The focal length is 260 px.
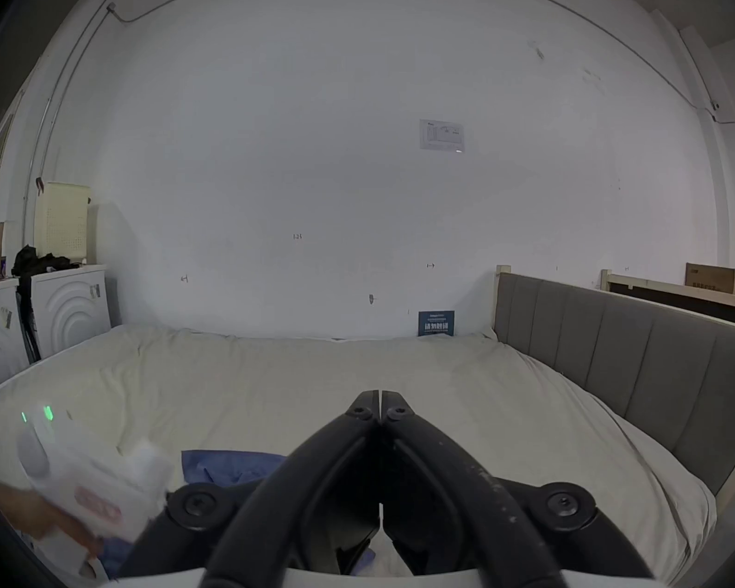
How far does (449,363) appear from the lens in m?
0.855

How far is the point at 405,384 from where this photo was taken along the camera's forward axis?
73.9 centimetres

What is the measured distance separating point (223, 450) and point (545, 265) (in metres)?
1.532

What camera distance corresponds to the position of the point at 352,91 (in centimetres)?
103.5

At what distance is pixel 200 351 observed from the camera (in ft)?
2.970

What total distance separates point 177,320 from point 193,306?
147mm

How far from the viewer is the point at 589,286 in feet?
3.953

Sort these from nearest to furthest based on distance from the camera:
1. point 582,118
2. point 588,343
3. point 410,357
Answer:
1. point 588,343
2. point 410,357
3. point 582,118

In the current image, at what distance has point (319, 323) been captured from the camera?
1214 millimetres

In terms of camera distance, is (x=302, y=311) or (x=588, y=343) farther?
(x=302, y=311)

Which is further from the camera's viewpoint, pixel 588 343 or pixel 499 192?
pixel 499 192

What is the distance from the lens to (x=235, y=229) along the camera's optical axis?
114.1cm

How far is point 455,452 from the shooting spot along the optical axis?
0.064 m

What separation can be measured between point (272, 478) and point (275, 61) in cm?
166.0

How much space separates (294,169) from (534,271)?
1309mm

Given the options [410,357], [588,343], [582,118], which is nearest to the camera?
[588,343]

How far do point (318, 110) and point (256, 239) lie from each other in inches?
27.18

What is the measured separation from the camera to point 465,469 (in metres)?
0.056

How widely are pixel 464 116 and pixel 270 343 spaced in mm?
1423

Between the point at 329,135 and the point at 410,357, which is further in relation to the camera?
the point at 329,135

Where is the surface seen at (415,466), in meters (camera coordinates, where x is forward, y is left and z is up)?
(0.064, -0.013, -0.050)

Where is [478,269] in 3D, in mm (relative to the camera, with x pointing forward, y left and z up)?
(1185, -533, 116)

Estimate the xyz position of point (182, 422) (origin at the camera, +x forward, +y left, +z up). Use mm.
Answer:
(485, 446, -311)
